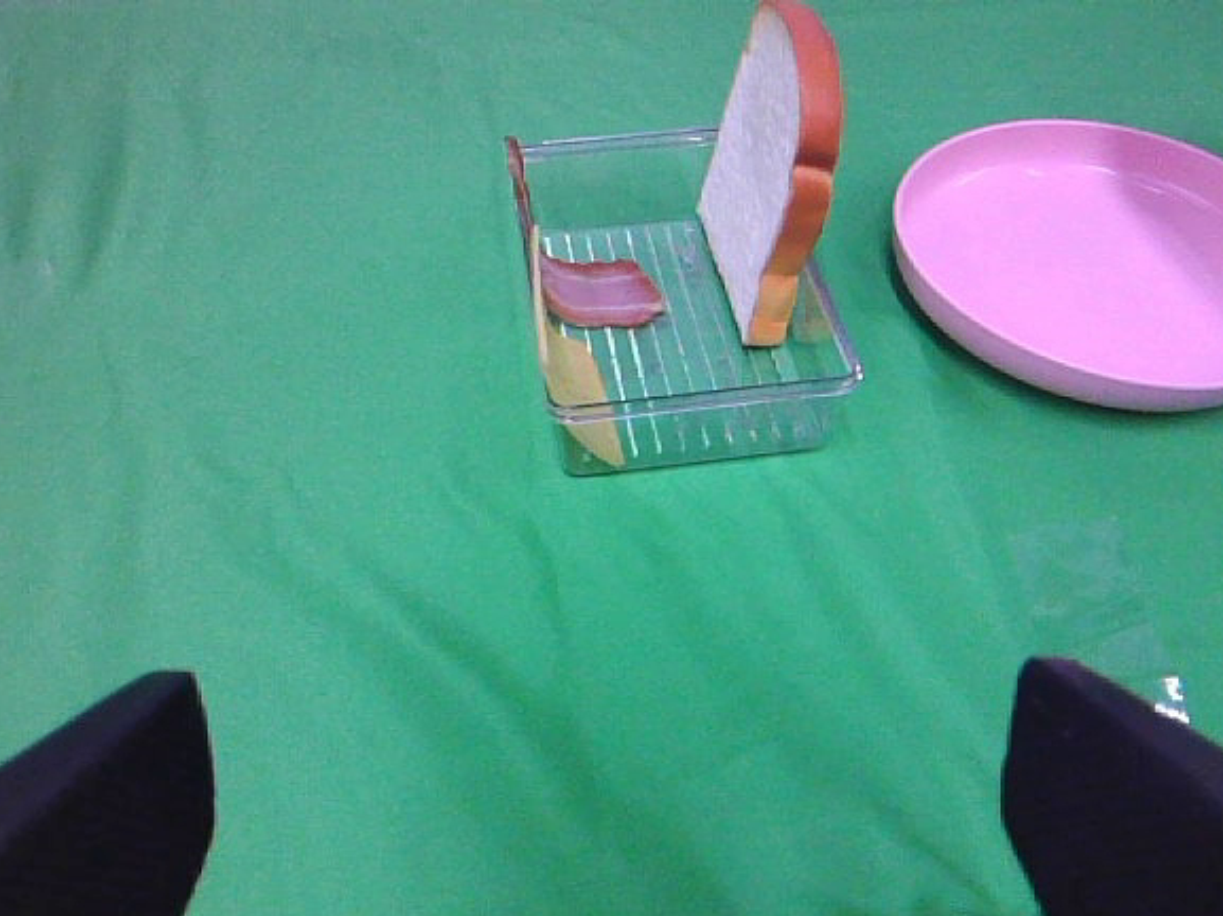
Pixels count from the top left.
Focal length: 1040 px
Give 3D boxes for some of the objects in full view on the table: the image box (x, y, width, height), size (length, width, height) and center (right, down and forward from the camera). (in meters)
1. clear plastic basket: [519, 129, 344, 346]; [0.192, 0.133, 0.048]; [0.027, -0.081, 0.508] m

